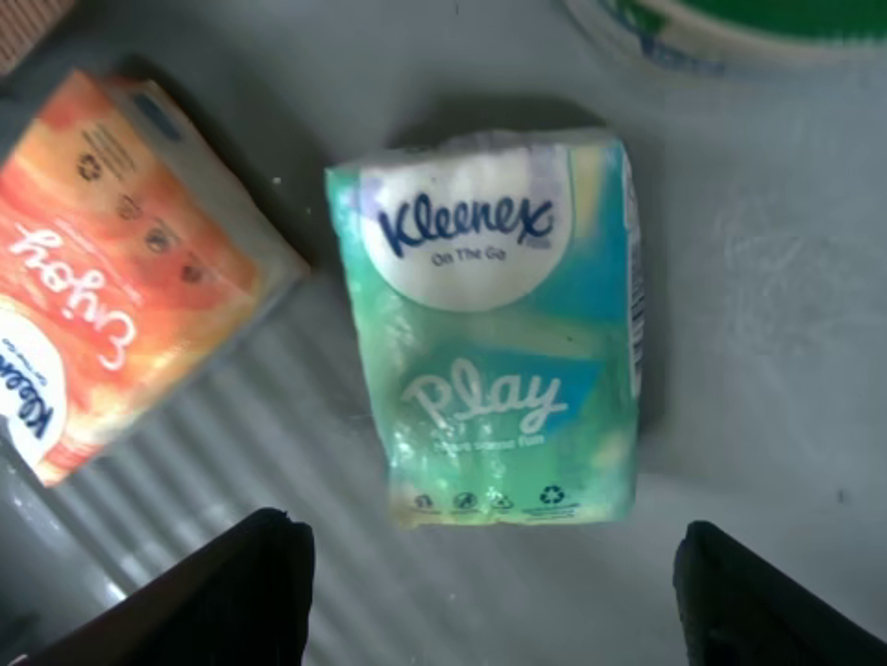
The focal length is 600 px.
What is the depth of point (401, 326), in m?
0.108
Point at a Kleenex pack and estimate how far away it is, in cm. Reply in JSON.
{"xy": [485, 222], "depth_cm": 10.0}
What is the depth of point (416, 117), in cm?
12.3
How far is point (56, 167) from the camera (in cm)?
11.0
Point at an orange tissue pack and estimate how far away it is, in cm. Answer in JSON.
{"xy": [115, 259], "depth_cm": 11.4}
